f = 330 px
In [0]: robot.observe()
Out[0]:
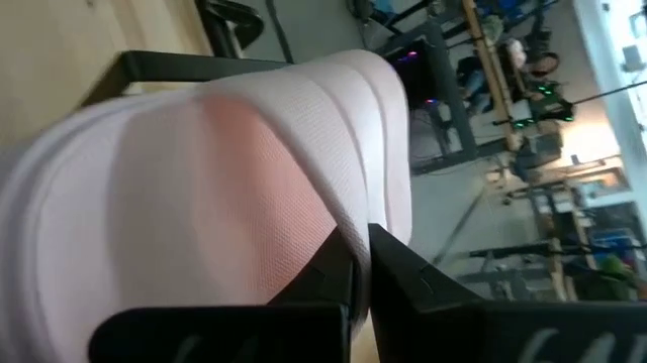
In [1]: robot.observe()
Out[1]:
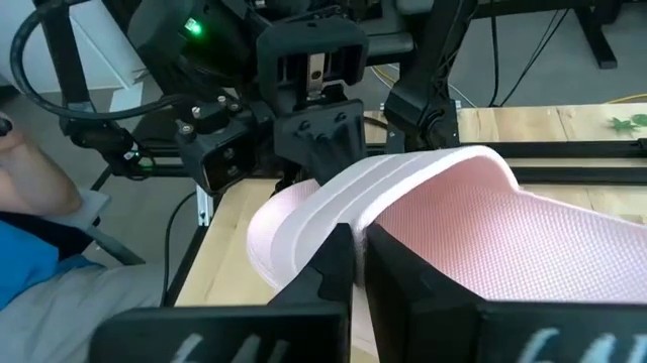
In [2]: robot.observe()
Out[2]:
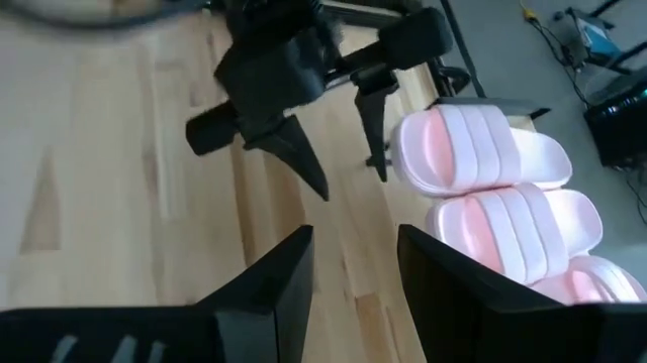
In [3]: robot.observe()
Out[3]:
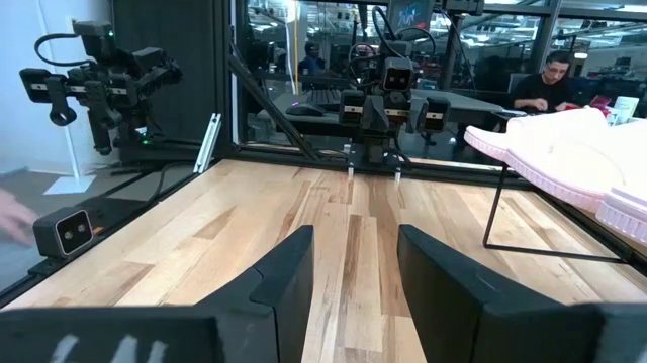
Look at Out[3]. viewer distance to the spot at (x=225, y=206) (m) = 0.54
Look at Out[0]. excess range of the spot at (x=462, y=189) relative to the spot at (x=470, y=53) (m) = 1.13
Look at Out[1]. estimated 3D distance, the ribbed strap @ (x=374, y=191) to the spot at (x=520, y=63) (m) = 2.36
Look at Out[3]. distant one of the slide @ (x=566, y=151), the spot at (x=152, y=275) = spot at (x=152, y=275)
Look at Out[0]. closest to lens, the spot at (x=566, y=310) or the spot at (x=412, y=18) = spot at (x=566, y=310)
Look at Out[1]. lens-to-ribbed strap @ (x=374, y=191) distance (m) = 0.12
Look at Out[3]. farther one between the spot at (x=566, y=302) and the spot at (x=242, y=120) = spot at (x=242, y=120)
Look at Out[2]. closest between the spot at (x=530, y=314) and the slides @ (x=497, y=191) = spot at (x=530, y=314)
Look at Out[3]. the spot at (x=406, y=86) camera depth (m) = 0.56
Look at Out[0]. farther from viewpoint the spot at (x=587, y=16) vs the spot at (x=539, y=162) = spot at (x=539, y=162)
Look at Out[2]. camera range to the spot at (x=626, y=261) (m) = 2.07
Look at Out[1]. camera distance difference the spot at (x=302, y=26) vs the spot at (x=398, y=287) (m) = 0.10
